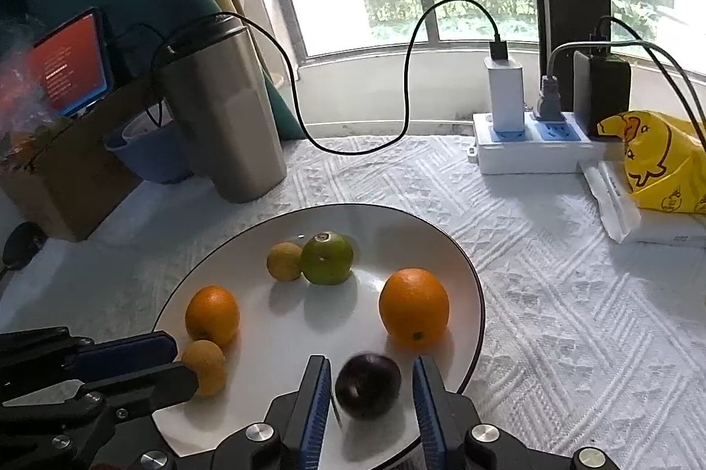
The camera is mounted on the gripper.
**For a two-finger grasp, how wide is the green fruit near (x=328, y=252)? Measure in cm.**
The green fruit near (x=328, y=252): about 3.0 cm.

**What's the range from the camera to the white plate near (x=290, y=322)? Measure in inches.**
I'd estimate 7.8 in.

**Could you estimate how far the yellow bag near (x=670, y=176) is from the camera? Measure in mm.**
149 mm, roughly.

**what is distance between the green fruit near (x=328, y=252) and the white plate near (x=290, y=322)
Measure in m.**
It comes to 0.046 m.

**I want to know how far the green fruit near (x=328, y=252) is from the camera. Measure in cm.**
Somewhere near 19.6 cm.

